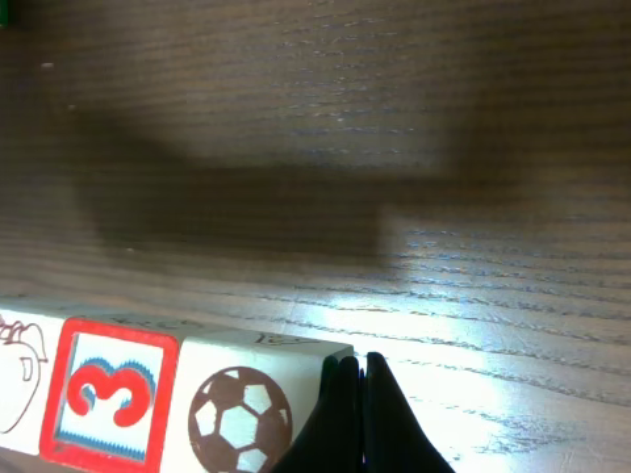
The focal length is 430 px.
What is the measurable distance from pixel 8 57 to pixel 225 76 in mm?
95

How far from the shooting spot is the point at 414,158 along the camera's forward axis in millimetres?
129

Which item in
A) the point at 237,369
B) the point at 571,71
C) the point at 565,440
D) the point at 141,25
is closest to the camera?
the point at 237,369

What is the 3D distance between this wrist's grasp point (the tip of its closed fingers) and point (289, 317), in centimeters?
6.3

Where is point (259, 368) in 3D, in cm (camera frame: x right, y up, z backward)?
(-1.1, -2.6, -8.6)

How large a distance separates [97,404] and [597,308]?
0.132 m

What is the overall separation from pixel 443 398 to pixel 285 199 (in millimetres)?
86

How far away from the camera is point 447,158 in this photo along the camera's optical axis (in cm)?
12.5

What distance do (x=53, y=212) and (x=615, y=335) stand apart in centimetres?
21.0

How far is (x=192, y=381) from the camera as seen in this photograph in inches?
3.46

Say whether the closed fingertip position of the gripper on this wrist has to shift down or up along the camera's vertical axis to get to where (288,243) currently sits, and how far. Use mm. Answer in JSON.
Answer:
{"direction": "up", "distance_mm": 32}

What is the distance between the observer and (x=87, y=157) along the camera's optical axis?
6.73 inches

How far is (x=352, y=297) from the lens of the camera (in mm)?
145

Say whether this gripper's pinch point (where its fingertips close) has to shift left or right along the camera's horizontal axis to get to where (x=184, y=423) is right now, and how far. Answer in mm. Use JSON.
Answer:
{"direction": "left", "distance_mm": 33}

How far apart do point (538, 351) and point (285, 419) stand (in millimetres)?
88

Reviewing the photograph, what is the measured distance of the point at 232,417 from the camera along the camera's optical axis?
8.4cm

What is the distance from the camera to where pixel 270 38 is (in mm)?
137

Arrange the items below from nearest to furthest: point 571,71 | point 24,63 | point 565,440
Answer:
point 571,71
point 565,440
point 24,63

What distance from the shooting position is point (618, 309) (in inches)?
4.61

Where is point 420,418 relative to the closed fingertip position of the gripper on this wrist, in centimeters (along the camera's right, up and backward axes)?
(2.9, -2.9, -5.1)

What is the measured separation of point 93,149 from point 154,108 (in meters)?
0.032

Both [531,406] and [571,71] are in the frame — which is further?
[531,406]

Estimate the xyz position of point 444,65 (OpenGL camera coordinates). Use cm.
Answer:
(3.8, 5.0, -12.0)

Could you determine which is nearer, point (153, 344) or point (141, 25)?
point (153, 344)

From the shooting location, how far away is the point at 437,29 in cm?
11.9

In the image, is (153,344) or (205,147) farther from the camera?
(205,147)

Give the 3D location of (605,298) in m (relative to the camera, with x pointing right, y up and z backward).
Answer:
(0.085, -0.018, -0.118)
